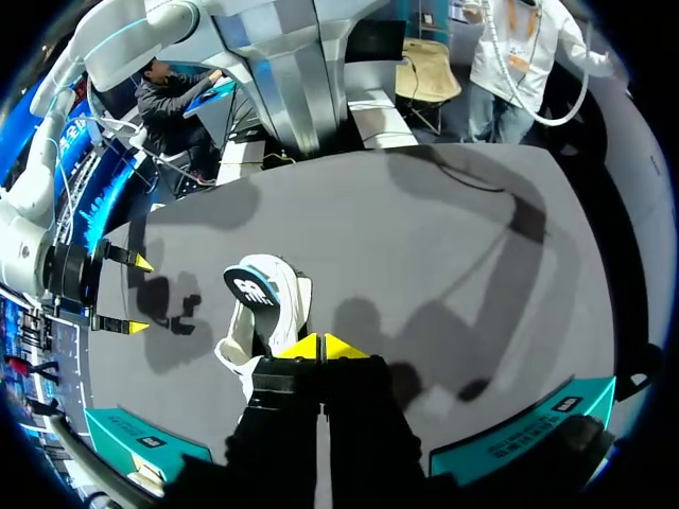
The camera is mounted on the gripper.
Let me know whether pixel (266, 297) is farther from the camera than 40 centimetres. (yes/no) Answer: no
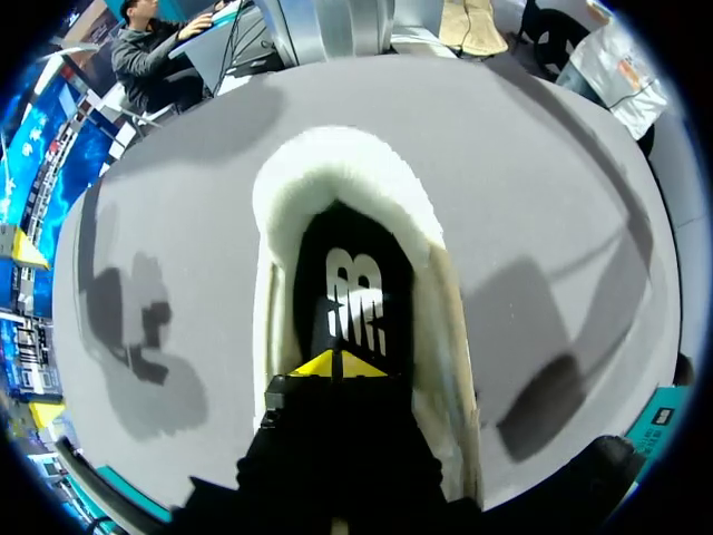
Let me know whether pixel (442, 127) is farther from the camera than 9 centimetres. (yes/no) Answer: yes
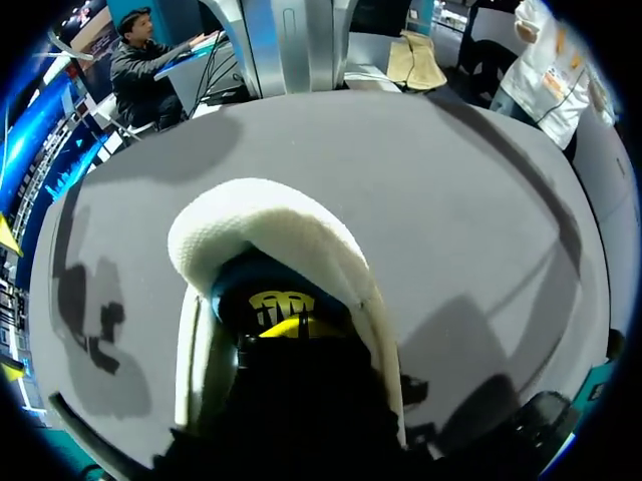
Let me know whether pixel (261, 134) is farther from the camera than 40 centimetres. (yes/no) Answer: no
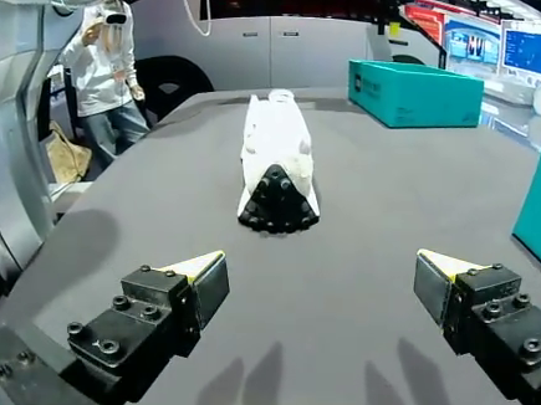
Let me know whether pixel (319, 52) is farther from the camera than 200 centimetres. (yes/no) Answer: yes
